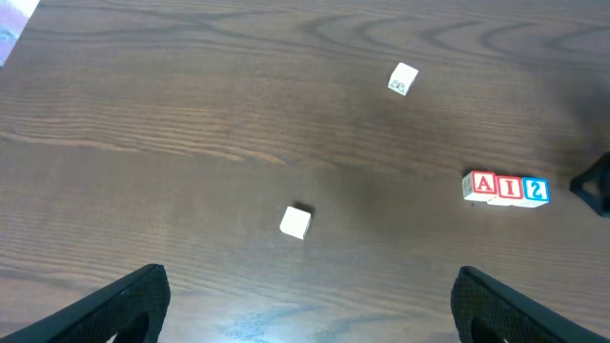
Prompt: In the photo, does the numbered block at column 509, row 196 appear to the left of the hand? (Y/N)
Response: N

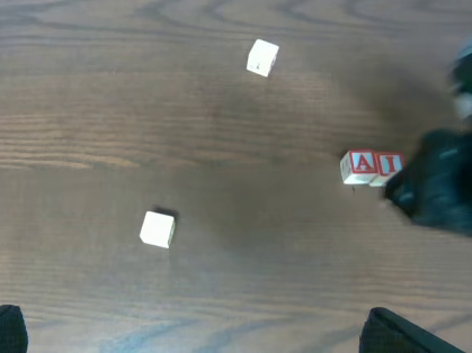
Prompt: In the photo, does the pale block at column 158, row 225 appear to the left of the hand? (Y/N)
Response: Y

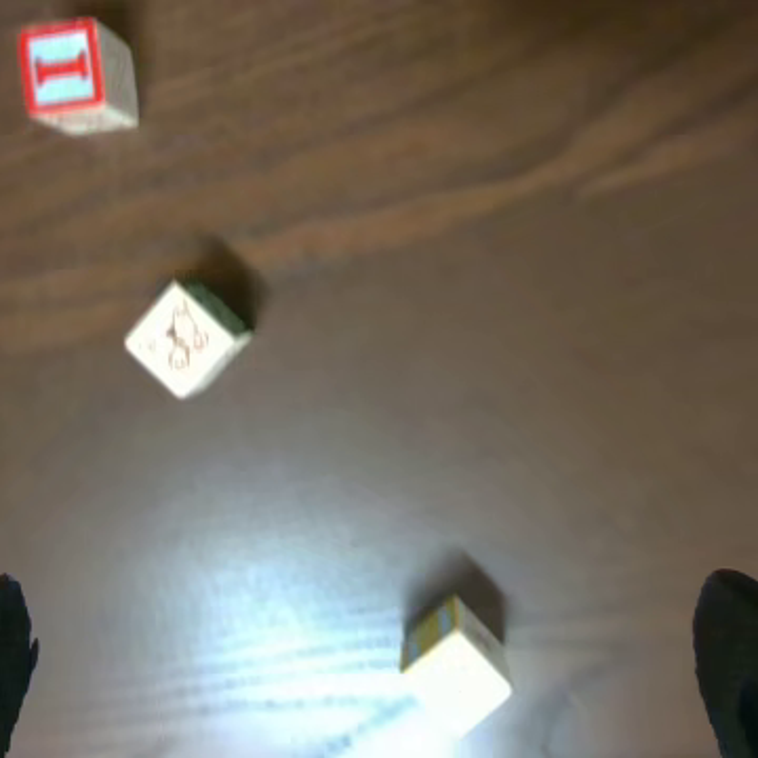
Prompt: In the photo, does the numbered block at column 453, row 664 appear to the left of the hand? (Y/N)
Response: N

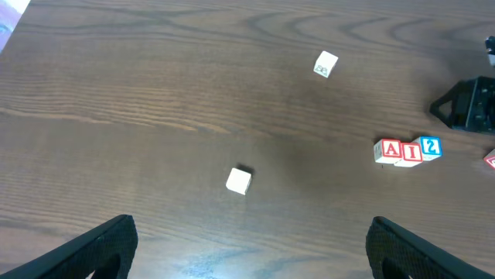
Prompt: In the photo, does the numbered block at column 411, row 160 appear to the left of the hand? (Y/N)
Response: N

